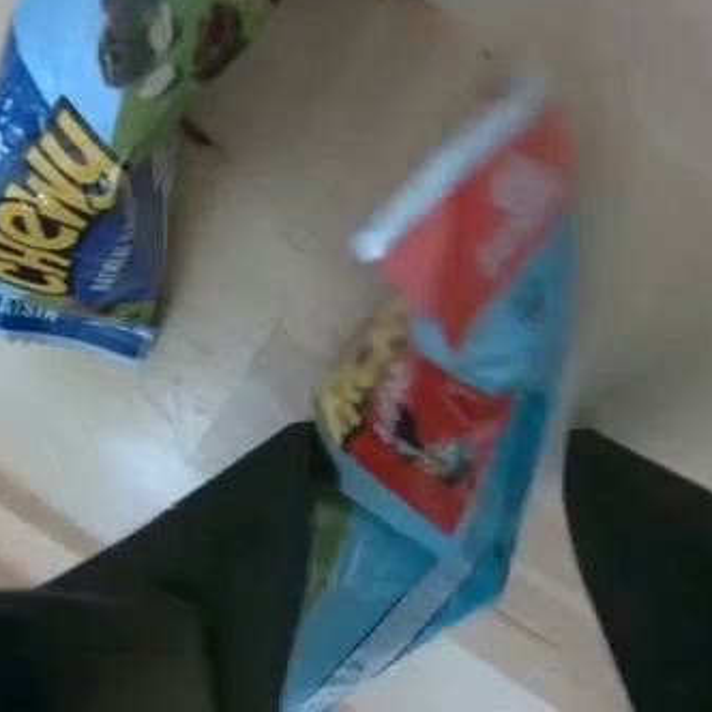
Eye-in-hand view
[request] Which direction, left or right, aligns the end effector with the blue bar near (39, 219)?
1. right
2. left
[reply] 2.
